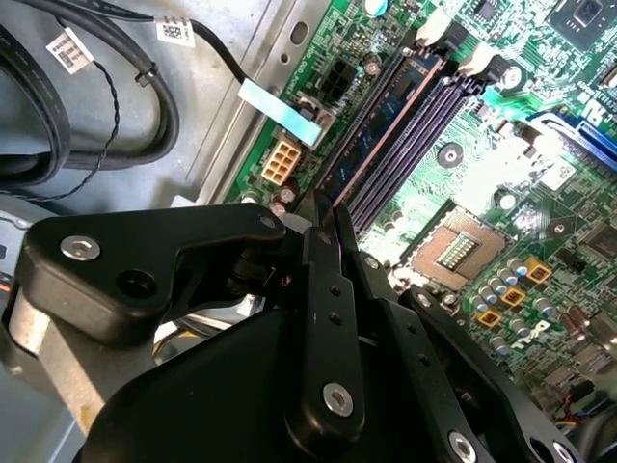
Quick one: depth of the ram at (382, 121)?
16.2 centimetres

I'm trying to tell which is farther from the camera, the spot at (101, 102) or the spot at (256, 330).
The spot at (101, 102)

Find the depth of the spot at (146, 284).
7.2 centimetres

When you look at this photo, can you tell me which of the two, the spot at (519, 247) or the spot at (407, 324), is positioned farther away from the camera that took it?
The spot at (519, 247)

Depth to the spot at (523, 188), please.
18.5 centimetres

distance the ram at (382, 121) and the spot at (101, 102)
12.8 centimetres

depth of the spot at (175, 248)
8.2 centimetres

